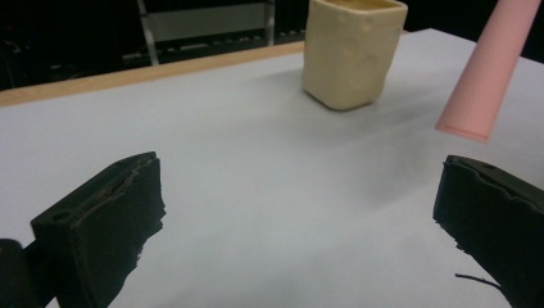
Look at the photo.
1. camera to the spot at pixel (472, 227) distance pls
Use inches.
approximately 3.0 in
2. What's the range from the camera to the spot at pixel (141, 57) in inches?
approximately 64.1 in
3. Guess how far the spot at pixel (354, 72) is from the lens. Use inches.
approximately 11.4 in
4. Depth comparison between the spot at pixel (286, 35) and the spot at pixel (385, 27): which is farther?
the spot at pixel (286, 35)
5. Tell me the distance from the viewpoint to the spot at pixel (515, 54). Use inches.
approximately 7.2 in
